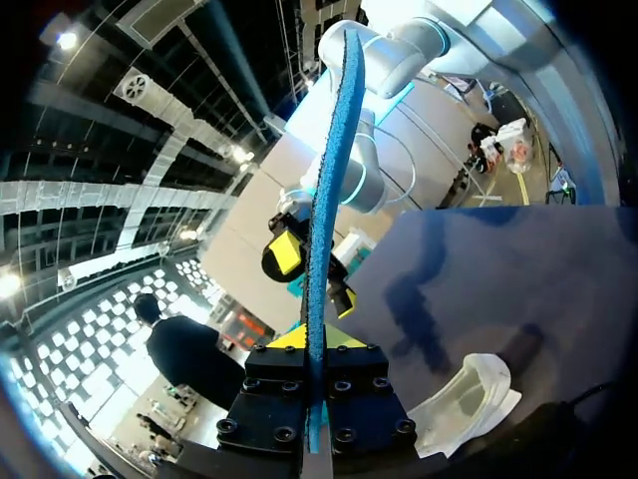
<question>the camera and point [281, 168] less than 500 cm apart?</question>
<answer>yes</answer>
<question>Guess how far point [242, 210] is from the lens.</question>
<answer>Looks like 228 cm.</answer>
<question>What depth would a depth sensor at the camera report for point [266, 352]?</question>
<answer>Depth: 8 cm.</answer>
